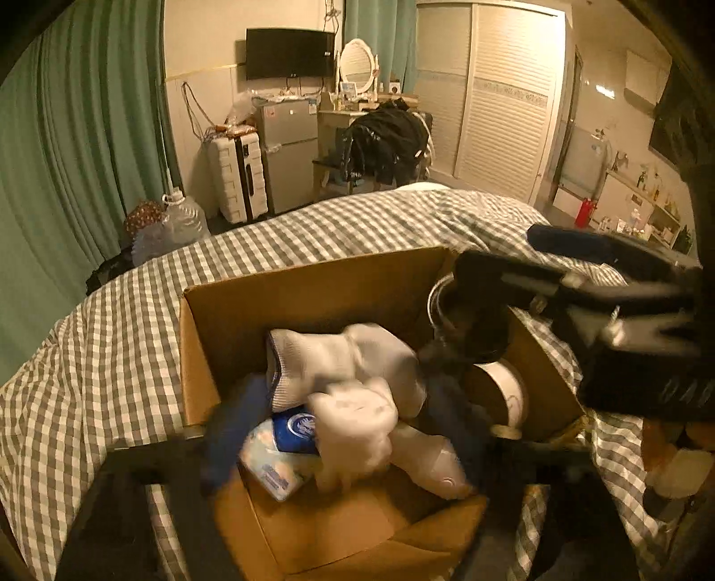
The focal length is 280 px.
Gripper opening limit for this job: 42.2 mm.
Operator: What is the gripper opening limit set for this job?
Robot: 42.2 mm
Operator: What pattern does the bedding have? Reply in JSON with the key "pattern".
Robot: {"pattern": "checked"}
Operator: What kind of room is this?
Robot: a bedroom
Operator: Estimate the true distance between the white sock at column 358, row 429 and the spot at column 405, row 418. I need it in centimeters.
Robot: Around 6.0 centimetres.
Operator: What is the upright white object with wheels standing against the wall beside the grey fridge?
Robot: a suitcase
